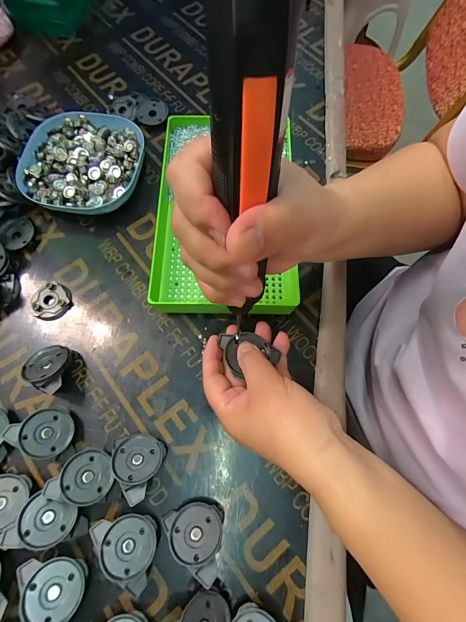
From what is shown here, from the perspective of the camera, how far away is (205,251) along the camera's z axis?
0.538 ft

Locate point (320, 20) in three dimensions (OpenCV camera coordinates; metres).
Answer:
(0.139, -0.462, 0.484)

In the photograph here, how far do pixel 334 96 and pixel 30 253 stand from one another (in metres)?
0.441

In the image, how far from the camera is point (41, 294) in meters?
0.331

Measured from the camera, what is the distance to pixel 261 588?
25.3cm

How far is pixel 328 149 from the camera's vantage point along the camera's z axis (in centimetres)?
38.7

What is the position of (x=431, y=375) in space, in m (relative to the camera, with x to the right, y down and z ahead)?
(0.155, 0.050, 0.237)

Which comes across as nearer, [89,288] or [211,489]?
[211,489]

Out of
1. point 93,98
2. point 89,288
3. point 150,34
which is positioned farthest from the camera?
point 150,34

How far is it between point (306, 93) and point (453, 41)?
0.619 metres

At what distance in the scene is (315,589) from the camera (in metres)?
0.242

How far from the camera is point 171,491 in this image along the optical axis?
0.905 feet

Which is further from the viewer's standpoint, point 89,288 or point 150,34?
point 150,34

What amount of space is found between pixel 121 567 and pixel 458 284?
32.8 centimetres

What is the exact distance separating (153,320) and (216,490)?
17.6 cm

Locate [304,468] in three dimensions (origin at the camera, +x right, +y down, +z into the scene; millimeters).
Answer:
(49, 108, 209)

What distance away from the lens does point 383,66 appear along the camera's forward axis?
860mm

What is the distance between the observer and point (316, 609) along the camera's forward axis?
0.237 metres

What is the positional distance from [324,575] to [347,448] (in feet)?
0.392

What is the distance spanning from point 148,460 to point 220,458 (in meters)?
0.064

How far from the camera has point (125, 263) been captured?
1.145ft

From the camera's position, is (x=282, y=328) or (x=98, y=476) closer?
(x=98, y=476)

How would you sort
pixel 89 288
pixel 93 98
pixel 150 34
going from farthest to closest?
1. pixel 150 34
2. pixel 93 98
3. pixel 89 288
